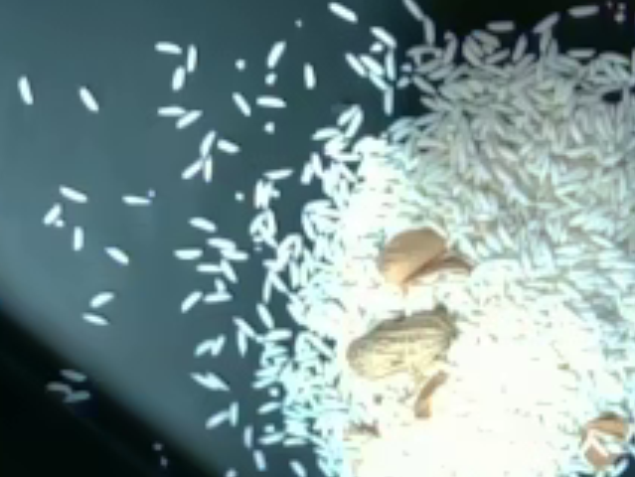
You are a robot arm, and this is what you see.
Depth reading at the surface at column 31, row 335 in inches?
Answer:
9.5in.
How far back from the lens is the surface at column 114, row 228 in inches?
Answer:
That's 9.3in.
Find the depth of the surface at column 576, row 380. I need it in inches.
Answer:
Close to 9.3in.
What's the z-distance of the surface at column 147, row 272 from the camera in inches?
Answer:
Depth: 9.4in.
depth from camera for the surface at column 490, row 314
I need it in inches.
Answer:
9.1in.
